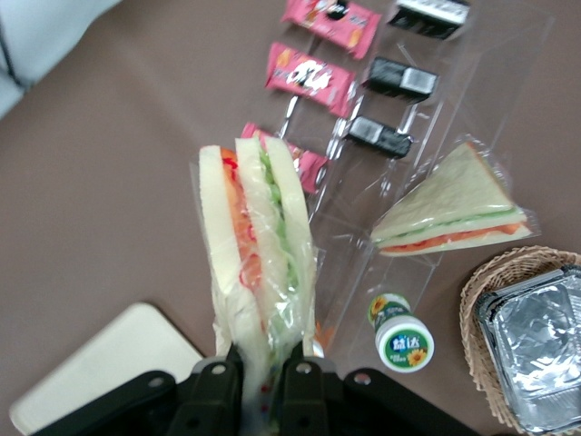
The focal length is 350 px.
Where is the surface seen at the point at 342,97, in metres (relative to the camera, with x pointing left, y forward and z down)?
(-0.064, 0.466, -0.162)

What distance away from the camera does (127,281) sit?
1.970 feet

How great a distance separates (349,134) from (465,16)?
0.169 m

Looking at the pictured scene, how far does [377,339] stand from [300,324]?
0.811ft

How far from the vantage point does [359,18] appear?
44.0 centimetres

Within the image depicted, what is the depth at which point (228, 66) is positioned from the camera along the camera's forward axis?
524mm

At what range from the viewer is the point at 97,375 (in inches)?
25.19

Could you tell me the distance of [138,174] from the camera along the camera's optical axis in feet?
1.847

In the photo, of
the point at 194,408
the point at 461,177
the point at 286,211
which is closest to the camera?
the point at 194,408

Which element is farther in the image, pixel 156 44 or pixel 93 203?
pixel 93 203

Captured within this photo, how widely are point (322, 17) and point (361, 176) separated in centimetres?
22.6

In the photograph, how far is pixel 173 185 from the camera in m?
0.564

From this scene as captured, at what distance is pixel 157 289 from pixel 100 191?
189 millimetres

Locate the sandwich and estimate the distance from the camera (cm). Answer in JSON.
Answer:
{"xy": [259, 263], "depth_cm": 13.7}

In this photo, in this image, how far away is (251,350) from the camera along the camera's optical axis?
0.408 ft

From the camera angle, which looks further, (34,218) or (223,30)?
(34,218)

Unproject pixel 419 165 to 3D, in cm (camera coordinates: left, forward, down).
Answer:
(-19.1, 53.3, -8.1)

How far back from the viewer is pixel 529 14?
1.596 ft
